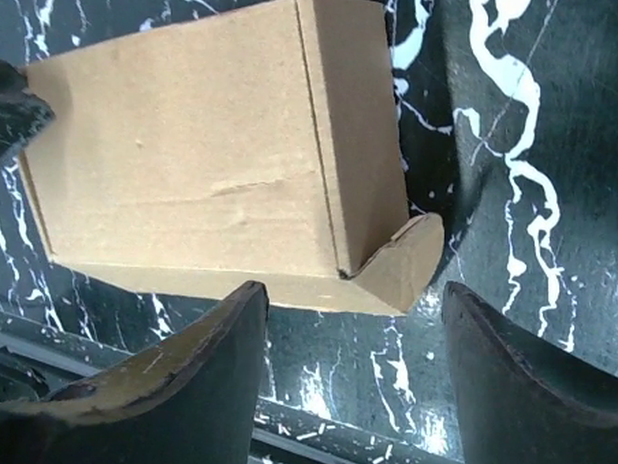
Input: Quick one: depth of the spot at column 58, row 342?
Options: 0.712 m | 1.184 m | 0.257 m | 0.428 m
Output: 0.428 m
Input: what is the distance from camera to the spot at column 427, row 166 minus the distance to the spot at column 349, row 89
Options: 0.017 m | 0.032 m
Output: 0.032 m
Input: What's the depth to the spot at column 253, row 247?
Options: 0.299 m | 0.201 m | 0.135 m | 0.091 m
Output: 0.201 m
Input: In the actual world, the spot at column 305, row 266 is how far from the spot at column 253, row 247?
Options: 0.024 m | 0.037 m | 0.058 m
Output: 0.024 m
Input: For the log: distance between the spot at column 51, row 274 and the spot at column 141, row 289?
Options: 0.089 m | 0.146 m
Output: 0.146 m
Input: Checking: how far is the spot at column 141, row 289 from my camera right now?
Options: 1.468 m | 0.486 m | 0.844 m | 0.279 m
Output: 0.279 m
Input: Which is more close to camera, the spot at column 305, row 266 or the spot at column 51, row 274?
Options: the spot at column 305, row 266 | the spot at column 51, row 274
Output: the spot at column 305, row 266
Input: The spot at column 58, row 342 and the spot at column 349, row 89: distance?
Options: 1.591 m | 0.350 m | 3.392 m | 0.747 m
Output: 0.350 m
